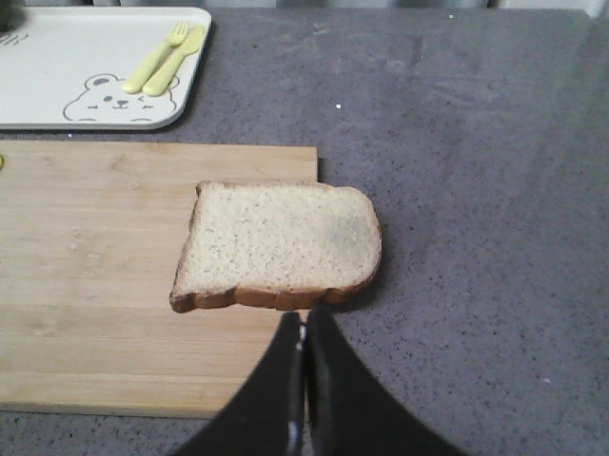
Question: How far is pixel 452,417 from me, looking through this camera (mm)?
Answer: about 276 mm

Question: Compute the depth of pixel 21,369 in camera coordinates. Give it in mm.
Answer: about 282 mm

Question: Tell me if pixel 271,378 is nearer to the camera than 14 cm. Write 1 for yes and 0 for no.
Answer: 1

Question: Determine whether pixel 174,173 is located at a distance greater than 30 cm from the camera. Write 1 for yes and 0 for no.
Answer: 1

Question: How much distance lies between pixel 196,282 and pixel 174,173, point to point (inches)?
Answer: about 5 in

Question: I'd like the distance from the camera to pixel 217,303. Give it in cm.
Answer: about 30 cm

